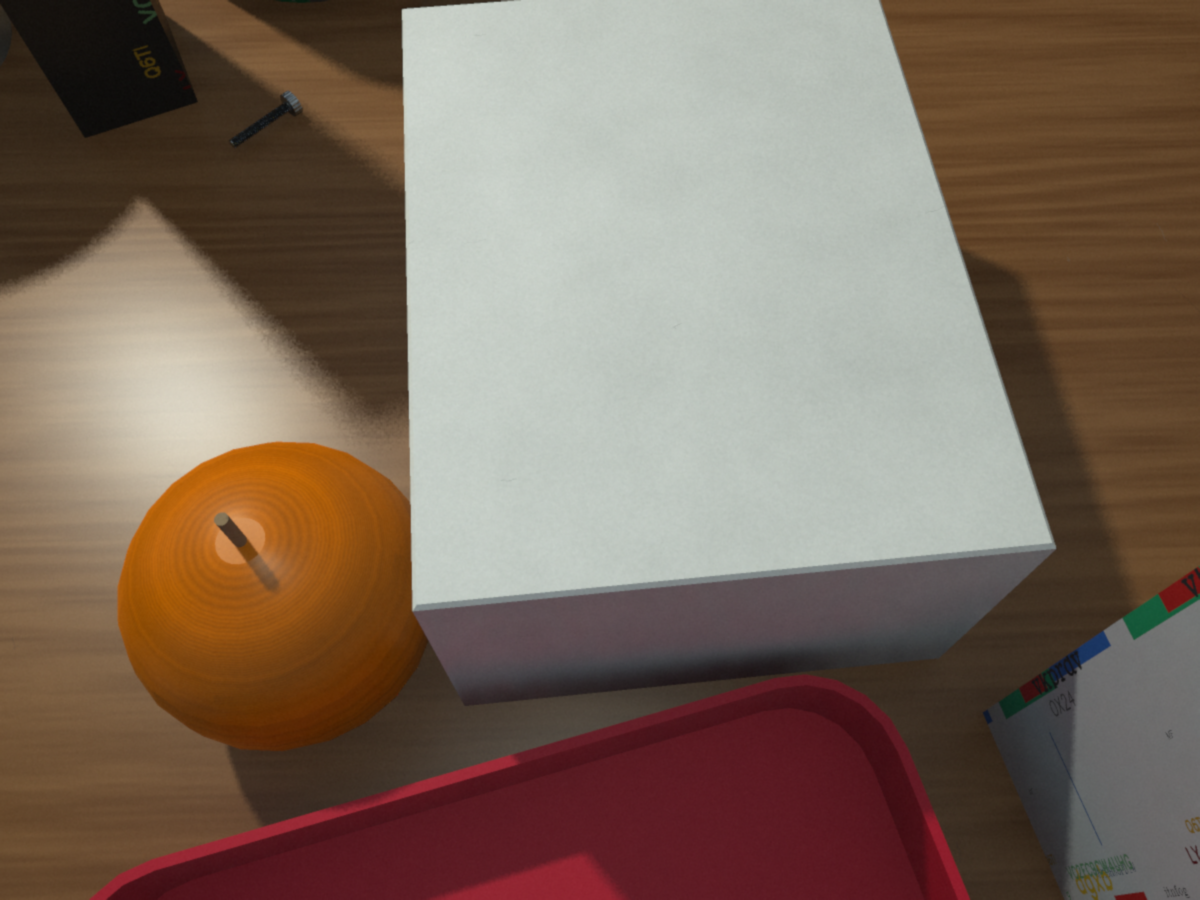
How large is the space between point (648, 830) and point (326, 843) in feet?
0.221

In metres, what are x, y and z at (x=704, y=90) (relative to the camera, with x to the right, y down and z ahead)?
(0.022, -0.077, 0.218)

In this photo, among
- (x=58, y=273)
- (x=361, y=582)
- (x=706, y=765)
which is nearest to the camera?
(x=361, y=582)

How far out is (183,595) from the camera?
7.19 inches

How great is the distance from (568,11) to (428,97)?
0.129 ft

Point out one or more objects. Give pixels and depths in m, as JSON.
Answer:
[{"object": "box", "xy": [690, 352], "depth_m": 0.188}]

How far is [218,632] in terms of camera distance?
0.594 feet

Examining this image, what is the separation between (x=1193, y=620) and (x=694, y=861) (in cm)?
11.0

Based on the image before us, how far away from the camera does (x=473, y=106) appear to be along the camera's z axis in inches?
8.52

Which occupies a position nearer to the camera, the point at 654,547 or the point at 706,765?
the point at 654,547

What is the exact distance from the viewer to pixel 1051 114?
0.308 metres

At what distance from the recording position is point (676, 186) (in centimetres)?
20.6

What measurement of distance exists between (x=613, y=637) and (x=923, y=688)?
8.2cm

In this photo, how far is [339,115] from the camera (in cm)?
30.9

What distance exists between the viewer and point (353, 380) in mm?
267

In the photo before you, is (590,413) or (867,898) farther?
(867,898)

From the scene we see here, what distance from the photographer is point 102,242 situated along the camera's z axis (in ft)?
0.946

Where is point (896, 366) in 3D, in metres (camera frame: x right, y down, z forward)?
(0.054, -0.015, 0.187)
